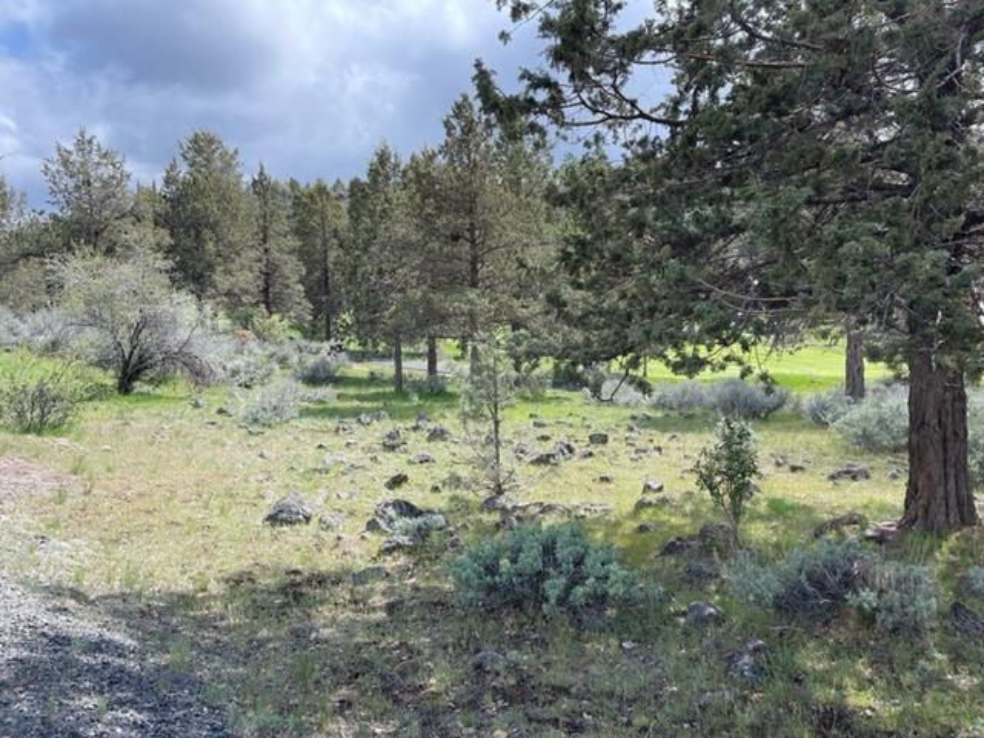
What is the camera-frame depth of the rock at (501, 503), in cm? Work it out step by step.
Edge pixels: (481, 503), (517, 504)
Physical span parallel to the image plane ≈ 31.8 cm
Apparent span = √((517 − 481)² + (504 − 503)²) = 36 px
Focal length ≈ 740 px
Distance from the camera = focal length × physical span ÷ apparent span = 740 × 31.8 ÷ 36 = 653.7 cm
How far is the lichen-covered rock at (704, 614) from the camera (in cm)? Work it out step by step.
Edge pixels: (686, 613), (722, 613)
Physical span parallel to the image plane ≈ 20.2 cm
Apparent span = 722 − 686 = 36 px
Distance from the camera = focal length × physical span ÷ apparent span = 740 × 20.2 ÷ 36 = 415.2 cm
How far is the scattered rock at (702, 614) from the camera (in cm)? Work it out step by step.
Edge pixels: (686, 615), (723, 615)
Physical span parallel to the image plane ≈ 21.0 cm
Apparent span = 723 − 686 = 37 px
Distance from the camera = focal length × physical span ÷ apparent span = 740 × 21.0 ÷ 37 = 420.0 cm
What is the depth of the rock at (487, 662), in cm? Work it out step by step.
Edge pixels: (472, 661), (506, 661)
Physical span parallel to the image plane ≈ 16.3 cm
Apparent span = 506 − 472 = 34 px
Distance from the camera = focal length × physical span ÷ apparent span = 740 × 16.3 ÷ 34 = 354.8 cm
